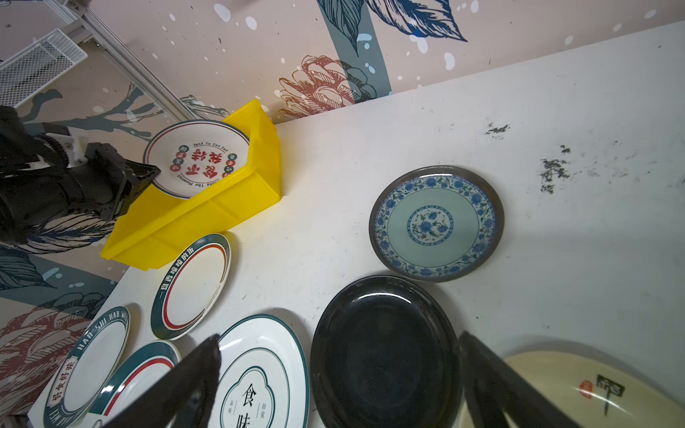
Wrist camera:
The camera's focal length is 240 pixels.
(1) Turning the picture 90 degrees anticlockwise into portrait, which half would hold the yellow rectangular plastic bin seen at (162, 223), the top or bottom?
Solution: bottom
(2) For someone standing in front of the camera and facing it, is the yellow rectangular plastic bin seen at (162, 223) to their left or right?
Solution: right
